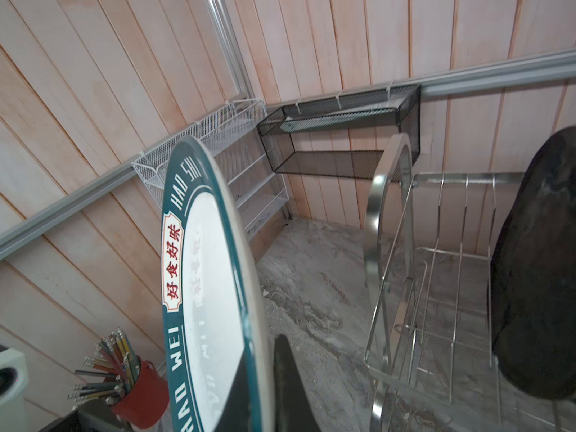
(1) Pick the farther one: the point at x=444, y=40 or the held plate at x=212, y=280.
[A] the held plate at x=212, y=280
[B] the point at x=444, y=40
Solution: B
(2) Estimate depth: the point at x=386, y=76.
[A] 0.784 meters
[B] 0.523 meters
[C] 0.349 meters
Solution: B
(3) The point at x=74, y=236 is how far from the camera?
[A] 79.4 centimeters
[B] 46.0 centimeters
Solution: B
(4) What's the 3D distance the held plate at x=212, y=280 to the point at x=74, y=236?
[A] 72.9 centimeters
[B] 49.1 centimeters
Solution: B
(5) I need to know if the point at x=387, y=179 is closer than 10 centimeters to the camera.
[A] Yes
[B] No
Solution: B
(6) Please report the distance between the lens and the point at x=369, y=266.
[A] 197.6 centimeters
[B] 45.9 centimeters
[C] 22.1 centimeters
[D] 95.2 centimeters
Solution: C
